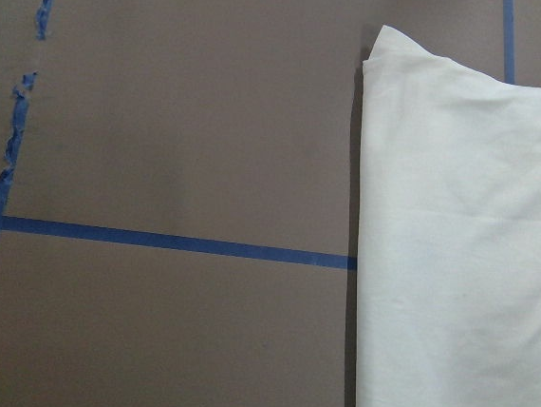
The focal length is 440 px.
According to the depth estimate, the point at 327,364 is 32 cm from the camera.
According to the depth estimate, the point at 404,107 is 38 cm from the camera.
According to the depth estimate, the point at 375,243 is 34 cm from the camera.
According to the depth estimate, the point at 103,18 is 35 cm from the camera.
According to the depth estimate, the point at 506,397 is 33 cm from the camera.
